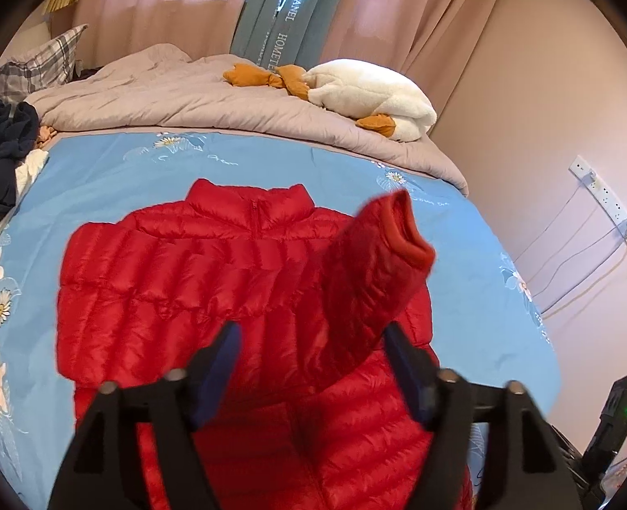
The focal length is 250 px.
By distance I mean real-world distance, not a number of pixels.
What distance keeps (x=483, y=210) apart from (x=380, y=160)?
0.73m

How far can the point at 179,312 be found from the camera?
0.19 metres

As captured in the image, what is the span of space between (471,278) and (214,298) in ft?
1.60

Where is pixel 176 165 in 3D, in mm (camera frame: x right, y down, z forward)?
(-258, -170, 405)

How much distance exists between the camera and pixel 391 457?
0.18m

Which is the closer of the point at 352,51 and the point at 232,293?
the point at 232,293

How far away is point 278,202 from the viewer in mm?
357

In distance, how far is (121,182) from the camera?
0.33 metres

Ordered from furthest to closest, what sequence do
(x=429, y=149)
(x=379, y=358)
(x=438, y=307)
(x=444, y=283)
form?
(x=429, y=149) → (x=444, y=283) → (x=438, y=307) → (x=379, y=358)

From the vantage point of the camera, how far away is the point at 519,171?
0.83 meters

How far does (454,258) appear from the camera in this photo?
48.2 cm

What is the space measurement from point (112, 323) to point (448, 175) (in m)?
0.96

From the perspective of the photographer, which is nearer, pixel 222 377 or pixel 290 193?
pixel 222 377

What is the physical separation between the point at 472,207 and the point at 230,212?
0.78m

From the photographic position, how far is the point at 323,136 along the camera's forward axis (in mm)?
626

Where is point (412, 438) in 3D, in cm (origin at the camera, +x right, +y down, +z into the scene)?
(10.5, 19.3, 19.7)

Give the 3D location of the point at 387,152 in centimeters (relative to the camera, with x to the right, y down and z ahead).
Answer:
(22.5, -31.4, 69.9)

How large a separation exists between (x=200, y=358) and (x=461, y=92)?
1758mm

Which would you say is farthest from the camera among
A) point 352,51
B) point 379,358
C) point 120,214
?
point 352,51

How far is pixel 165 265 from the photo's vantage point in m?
0.21

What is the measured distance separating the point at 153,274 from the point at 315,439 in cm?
20.7

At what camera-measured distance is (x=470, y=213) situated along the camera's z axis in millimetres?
683

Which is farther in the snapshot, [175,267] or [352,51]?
[352,51]
